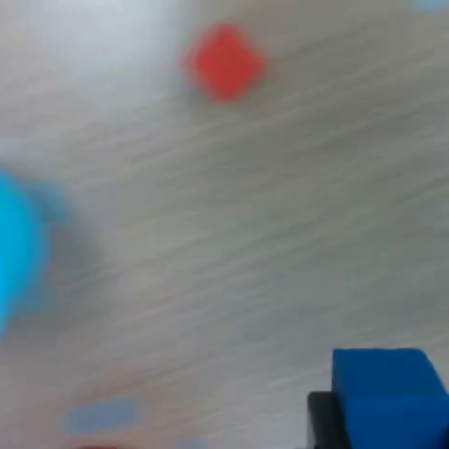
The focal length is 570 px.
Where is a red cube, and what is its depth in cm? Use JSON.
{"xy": [224, 63], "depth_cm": 25.0}
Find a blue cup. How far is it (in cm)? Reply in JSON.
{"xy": [7, 236], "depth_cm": 26.4}
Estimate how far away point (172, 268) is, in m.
0.31
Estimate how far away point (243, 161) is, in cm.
29.0
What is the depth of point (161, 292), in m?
0.32
